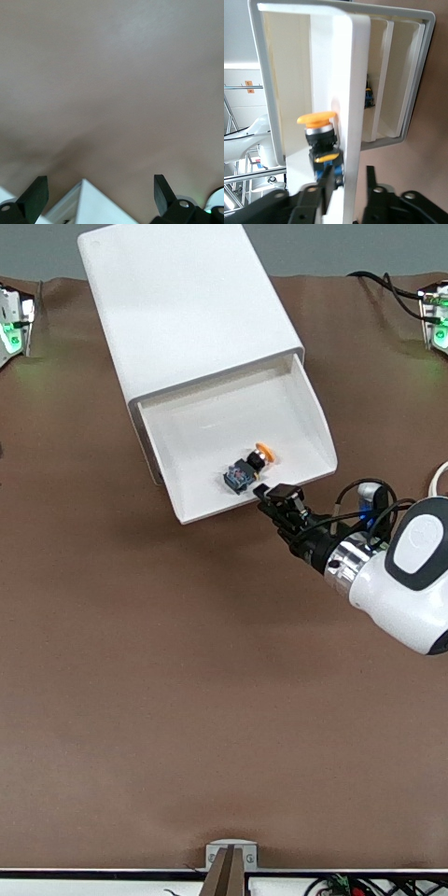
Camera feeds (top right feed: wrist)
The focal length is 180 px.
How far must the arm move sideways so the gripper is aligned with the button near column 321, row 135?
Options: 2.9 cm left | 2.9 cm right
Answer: 2.9 cm left
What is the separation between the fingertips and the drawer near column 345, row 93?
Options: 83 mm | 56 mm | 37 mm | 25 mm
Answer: 83 mm
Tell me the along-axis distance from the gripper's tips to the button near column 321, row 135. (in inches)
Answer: 0.7 in
